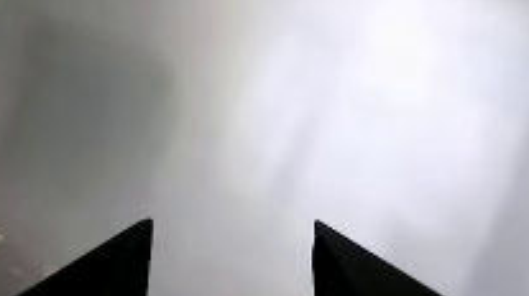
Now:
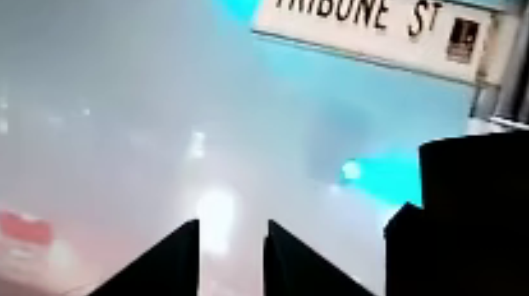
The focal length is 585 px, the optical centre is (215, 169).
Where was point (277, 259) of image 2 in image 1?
on the gripper
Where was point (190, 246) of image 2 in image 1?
on the gripper
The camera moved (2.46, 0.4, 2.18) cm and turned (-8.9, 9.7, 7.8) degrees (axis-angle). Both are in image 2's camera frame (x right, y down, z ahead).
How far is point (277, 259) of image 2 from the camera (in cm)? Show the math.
Same point in image 1: it moves with the camera, so can't triangulate
Depth ≈ 13.8 cm
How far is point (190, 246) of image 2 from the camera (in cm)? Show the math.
Same point in image 1: it moves with the camera, so can't triangulate
Depth ≈ 14.7 cm
